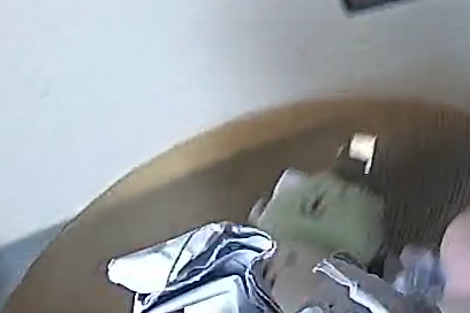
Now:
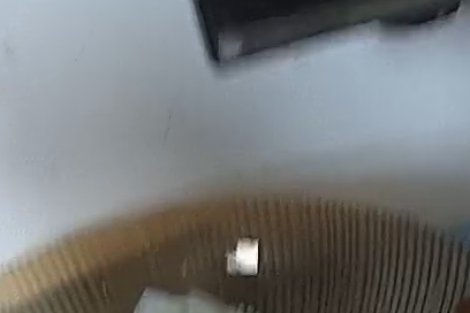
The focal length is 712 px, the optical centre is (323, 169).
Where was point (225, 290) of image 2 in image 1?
[347, 172]
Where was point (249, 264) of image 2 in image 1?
[366, 152]
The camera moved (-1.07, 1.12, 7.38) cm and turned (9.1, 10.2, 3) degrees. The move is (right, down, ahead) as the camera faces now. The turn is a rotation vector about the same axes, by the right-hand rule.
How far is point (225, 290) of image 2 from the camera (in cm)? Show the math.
Same point in image 1: (347, 172)
Lens distortion: small
Corrected for the turn = (347, 172) rotated by (-9.1, -10.2, -3) degrees = (222, 289)
Parallax in x = 222 - 225 = -3 px, too small to triangulate
Depth ≈ 29.2 cm
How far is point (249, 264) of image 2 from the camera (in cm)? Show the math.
Same point in image 1: (366, 152)
Lens distortion: small
Corrected for the turn = (366, 152) rotated by (-9.1, -10.2, -3) degrees = (240, 267)
Parallax in x = 240 - 249 = -9 px, too small to triangulate
Depth ≈ 29.0 cm
